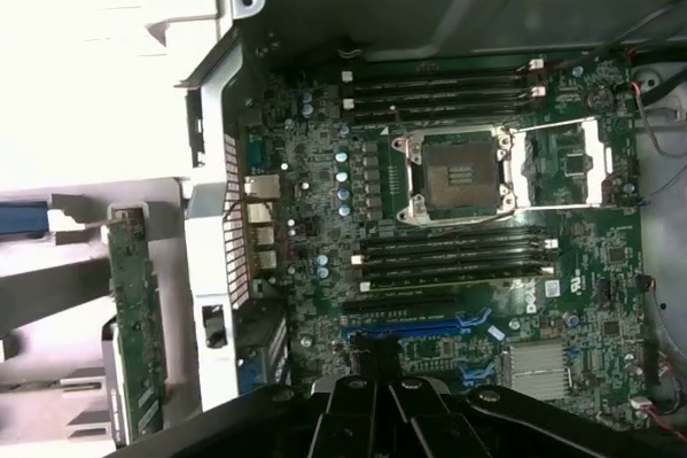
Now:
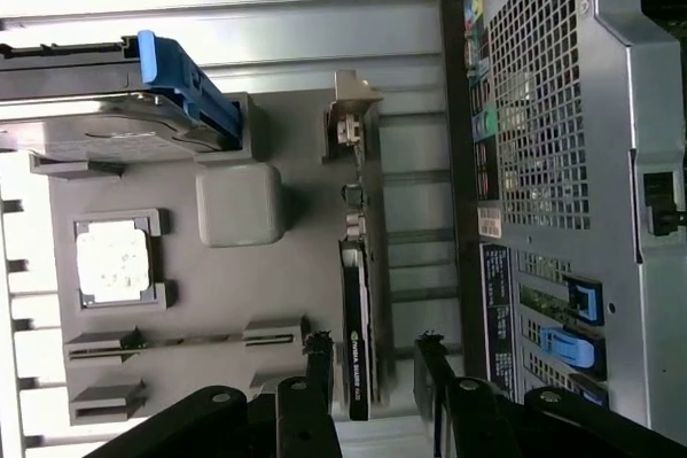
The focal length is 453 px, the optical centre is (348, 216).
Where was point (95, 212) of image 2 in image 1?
out of view
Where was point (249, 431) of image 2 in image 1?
on the gripper
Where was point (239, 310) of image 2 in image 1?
[69, 360]
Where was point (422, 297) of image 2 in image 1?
hidden
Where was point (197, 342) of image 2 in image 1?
[27, 388]
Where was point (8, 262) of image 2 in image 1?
out of view
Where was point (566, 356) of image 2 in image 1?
hidden
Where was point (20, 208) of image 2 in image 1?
out of view
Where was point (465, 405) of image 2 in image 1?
on the gripper
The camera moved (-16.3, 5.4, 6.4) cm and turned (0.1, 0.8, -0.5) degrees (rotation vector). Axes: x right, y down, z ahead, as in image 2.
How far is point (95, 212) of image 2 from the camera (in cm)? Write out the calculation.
Same point in image 1: out of view, so can't triangulate
Depth ≈ 28.4 cm
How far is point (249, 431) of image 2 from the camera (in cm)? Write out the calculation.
Same point in image 1: it moves with the camera, so can't triangulate
Depth ≈ 9.6 cm
